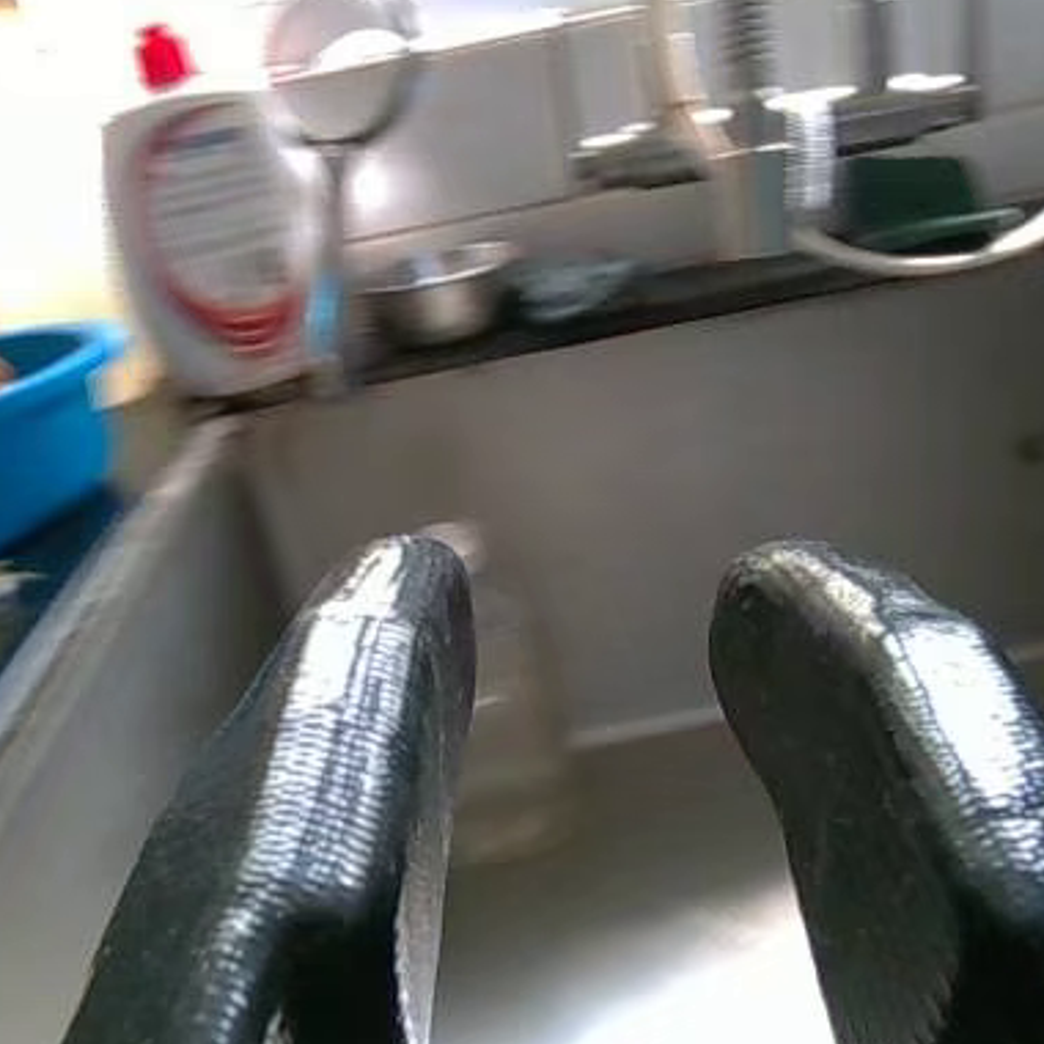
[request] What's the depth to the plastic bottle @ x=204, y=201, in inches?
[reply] 19.1
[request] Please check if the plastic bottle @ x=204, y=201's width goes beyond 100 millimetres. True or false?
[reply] False.
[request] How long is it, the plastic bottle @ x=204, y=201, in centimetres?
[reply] 15.6
